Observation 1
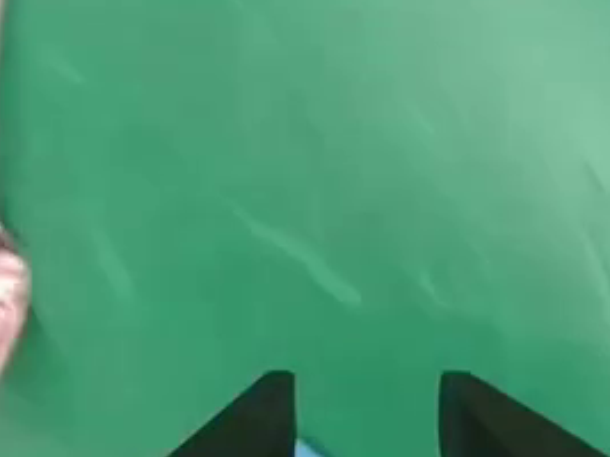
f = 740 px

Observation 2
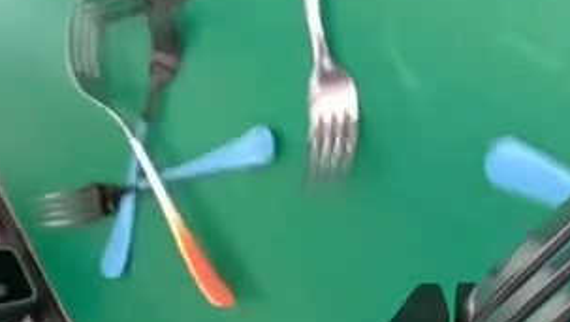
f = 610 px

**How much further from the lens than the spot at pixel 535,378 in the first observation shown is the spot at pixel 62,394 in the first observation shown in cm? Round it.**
3 cm

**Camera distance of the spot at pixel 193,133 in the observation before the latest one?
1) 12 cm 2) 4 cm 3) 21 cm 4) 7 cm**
3

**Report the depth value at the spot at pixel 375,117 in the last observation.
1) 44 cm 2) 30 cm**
2

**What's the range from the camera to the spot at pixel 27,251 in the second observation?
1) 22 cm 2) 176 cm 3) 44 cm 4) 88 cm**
3

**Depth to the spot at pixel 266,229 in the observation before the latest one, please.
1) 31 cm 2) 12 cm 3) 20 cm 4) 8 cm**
3

